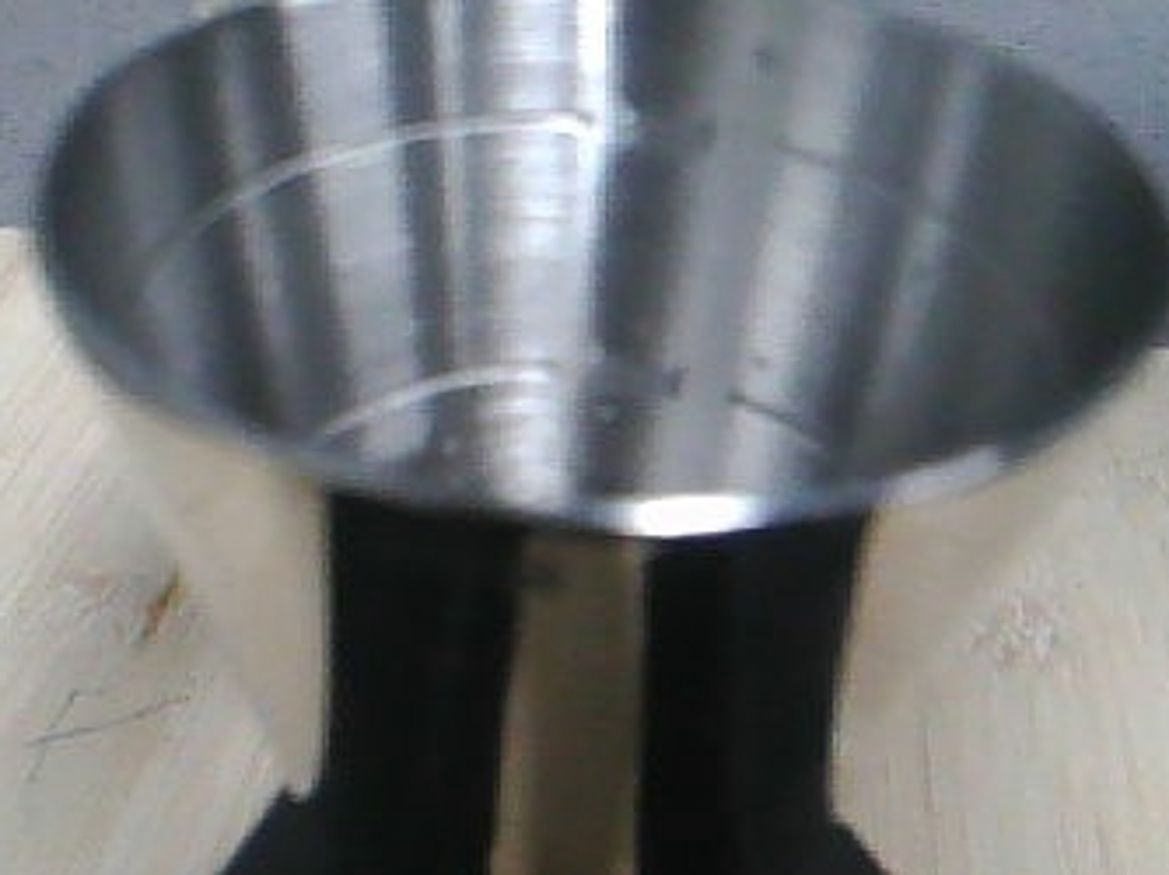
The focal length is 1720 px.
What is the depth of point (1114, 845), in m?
0.207
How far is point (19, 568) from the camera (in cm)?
24.3
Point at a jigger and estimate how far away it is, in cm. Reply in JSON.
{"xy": [593, 334], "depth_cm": 10.1}
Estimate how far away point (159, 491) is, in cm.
6.8
